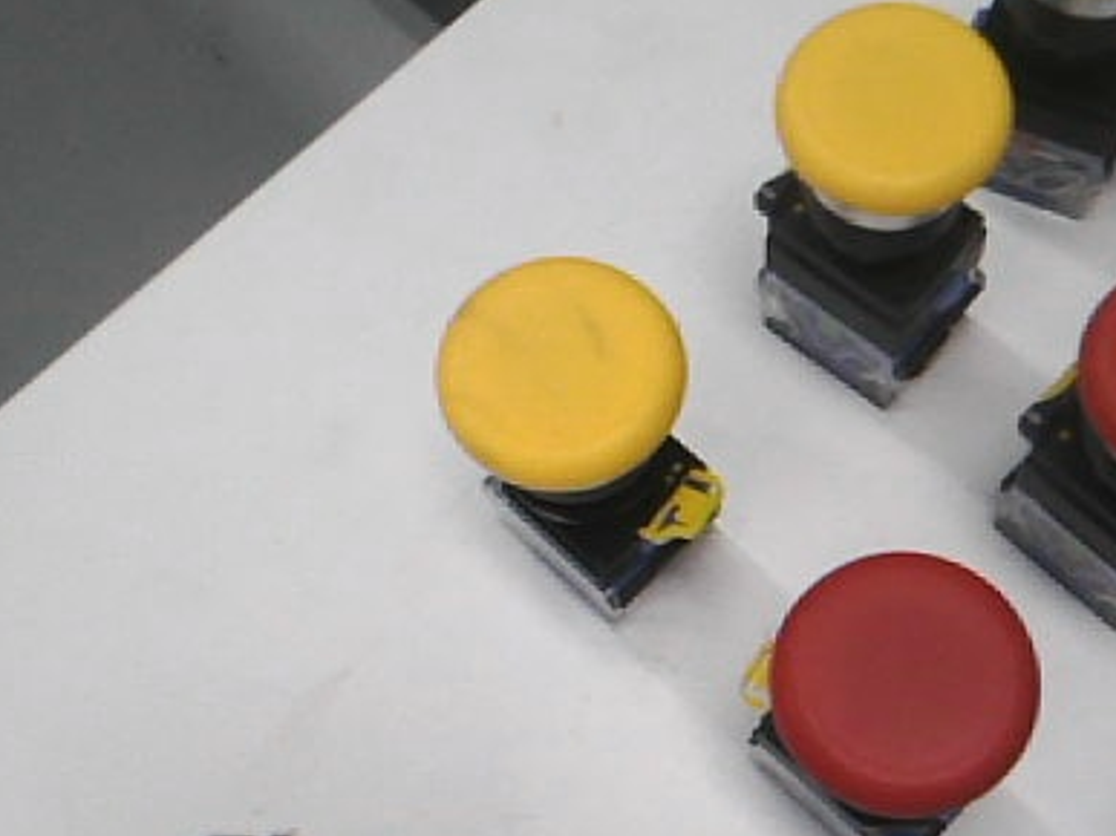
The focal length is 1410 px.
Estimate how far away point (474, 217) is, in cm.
30.5
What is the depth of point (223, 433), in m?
0.29
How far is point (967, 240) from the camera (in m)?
0.26
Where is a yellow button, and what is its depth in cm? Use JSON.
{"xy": [563, 364], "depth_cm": 21.3}
